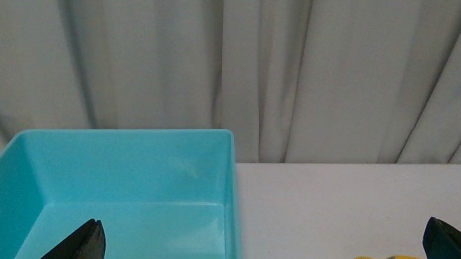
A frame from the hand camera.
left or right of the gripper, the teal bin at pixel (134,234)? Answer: left
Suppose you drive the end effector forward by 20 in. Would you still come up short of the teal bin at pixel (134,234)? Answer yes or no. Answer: No.
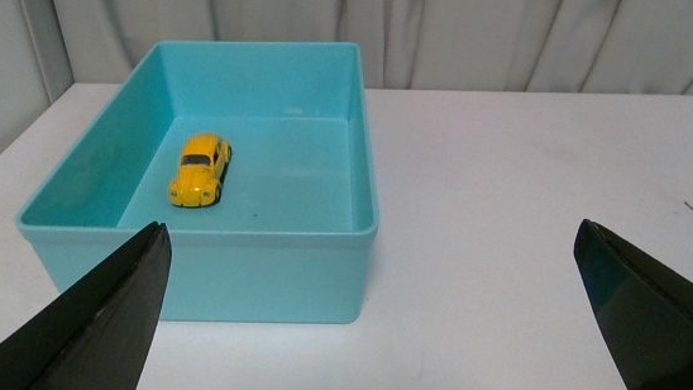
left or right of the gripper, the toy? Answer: left
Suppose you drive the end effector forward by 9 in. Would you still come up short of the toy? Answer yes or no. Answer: Yes.
